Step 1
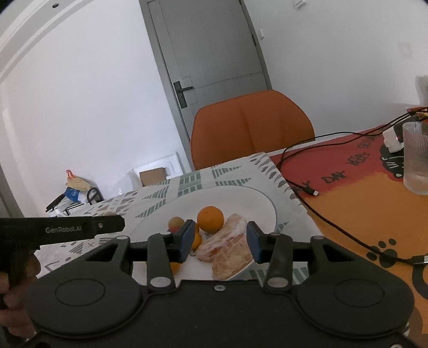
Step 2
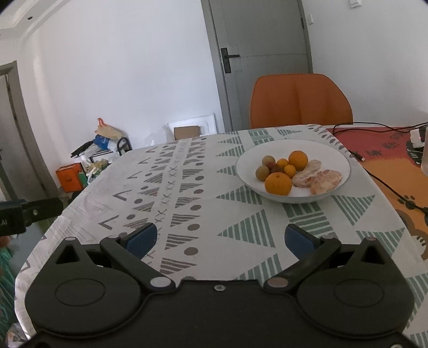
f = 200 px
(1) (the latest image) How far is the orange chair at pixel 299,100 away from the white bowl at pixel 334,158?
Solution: About 586 mm
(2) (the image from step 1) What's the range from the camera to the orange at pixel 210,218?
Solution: About 271 mm
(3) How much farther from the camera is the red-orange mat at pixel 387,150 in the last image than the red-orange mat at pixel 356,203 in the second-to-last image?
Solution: 145 mm
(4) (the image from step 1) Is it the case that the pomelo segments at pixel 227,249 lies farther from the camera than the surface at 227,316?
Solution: Yes
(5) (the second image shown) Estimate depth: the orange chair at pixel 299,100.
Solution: About 811 mm
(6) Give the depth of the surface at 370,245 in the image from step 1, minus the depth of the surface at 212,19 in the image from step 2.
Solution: -1161 mm
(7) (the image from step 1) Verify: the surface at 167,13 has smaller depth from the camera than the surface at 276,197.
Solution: No
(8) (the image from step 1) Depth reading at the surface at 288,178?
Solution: About 386 mm
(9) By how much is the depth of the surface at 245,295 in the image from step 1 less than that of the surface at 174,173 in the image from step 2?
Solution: 399 mm
